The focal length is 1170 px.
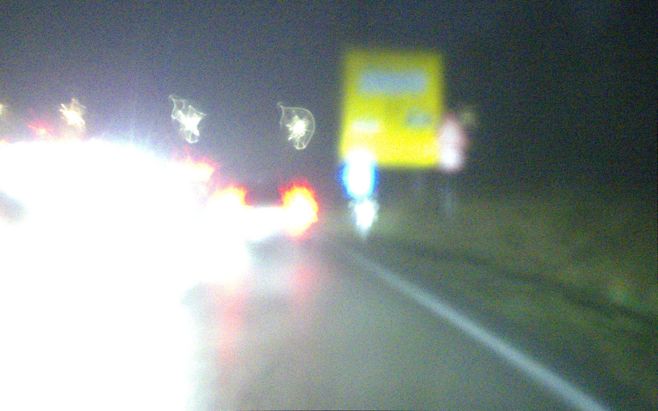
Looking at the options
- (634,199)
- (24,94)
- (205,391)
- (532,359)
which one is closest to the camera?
(205,391)

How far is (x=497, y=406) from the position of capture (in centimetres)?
798

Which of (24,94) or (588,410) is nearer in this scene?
(588,410)

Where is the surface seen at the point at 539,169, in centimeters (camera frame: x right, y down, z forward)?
(605, -91, 3339)

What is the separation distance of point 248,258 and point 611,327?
32.4ft

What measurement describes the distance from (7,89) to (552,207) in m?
14.1

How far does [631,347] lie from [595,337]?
3.19ft

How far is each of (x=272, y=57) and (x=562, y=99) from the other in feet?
38.5

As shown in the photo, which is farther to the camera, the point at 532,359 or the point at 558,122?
the point at 558,122

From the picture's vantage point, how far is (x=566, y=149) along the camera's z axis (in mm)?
31612

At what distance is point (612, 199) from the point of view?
25.2 meters

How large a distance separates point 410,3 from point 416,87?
2876 mm

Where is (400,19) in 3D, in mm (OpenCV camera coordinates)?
(2533, -6256, 40572)

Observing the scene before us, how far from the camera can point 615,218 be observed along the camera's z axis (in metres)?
23.5

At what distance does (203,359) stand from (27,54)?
2192 cm

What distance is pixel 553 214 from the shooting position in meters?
26.6

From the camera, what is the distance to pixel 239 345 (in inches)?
421

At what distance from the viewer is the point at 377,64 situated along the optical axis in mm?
40667

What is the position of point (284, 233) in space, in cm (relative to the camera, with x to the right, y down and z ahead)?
(-77, 58, 2129)

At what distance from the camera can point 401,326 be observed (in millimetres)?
40867

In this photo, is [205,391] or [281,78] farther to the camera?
[281,78]

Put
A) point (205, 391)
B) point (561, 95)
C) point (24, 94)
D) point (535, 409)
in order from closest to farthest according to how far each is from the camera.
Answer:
point (535, 409)
point (205, 391)
point (24, 94)
point (561, 95)

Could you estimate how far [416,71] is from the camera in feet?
134
